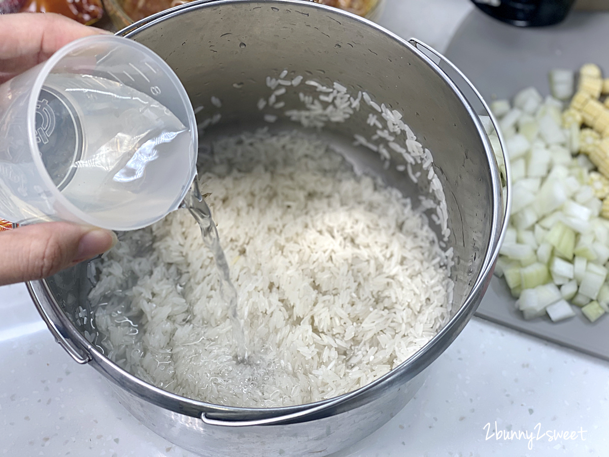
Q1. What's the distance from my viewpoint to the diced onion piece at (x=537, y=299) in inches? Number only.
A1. 11.4

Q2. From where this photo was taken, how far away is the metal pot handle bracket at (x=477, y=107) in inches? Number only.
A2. 12.2

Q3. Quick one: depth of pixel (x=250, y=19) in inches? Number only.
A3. 10.5

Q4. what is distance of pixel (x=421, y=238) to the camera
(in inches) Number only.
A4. 12.2

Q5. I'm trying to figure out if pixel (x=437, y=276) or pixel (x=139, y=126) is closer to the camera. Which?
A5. pixel (x=139, y=126)

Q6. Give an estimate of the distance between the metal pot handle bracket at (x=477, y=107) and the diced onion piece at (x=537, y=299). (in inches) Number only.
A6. 3.4

